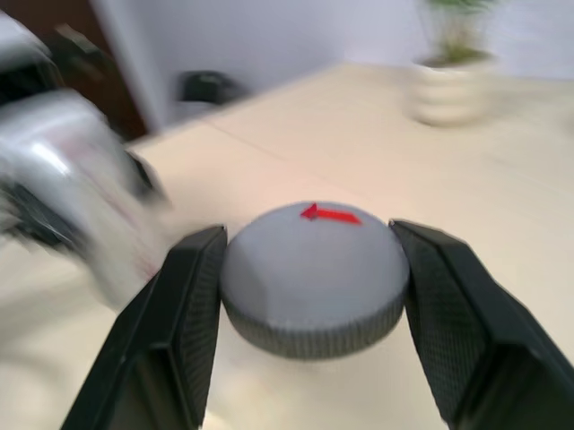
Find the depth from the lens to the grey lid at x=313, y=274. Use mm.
About 84 mm from the camera.
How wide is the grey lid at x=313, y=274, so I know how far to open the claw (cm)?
Approximately 4.5 cm.
